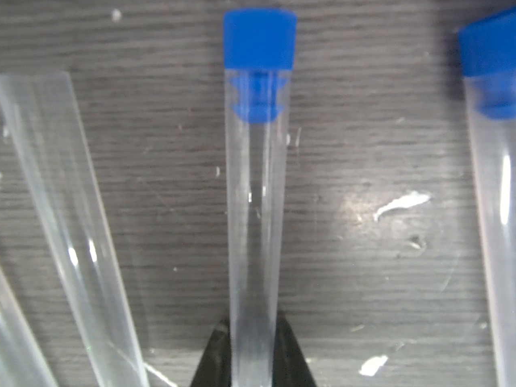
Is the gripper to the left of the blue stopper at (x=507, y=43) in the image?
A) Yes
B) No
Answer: A
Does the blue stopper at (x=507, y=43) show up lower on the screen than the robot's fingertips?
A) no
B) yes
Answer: A
